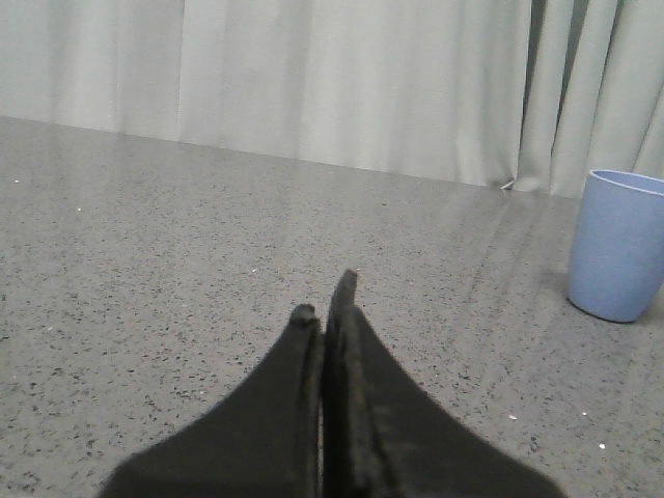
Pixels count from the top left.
The grey stone table at (209, 292) is how far from the camera?
Options: 34.7cm | 70.2cm | 142.3cm | 288.5cm
Answer: 34.7cm
At what distance from the camera does the blue cup at (619, 246) appear?
Options: 3.7cm | 8.0cm | 17.2cm | 37.1cm
Answer: 37.1cm
distance from the point at (204, 412) to the blue cup at (619, 246)?
Options: 44.3cm | 63.9cm | 30.7cm
Answer: 30.7cm
Which sits in front relative to the camera, the point at (204, 412) or the point at (182, 214)?
Options: the point at (204, 412) | the point at (182, 214)
Answer: the point at (204, 412)
The point at (180, 133) is how far from the grey stone table at (209, 292)?
Options: 23.0cm | 10.9cm | 48.6cm
Answer: 48.6cm
How far would I have to move to get from the point at (329, 110) to the point at (5, 315) in a straight line?
Options: 33.0cm | 55.3cm
Answer: 55.3cm
Could you work out the distance between the point at (182, 214) and the point at (85, 376)?
Options: 25.1cm | 125.8cm | 73.5cm | 43.0cm
Answer: 25.1cm
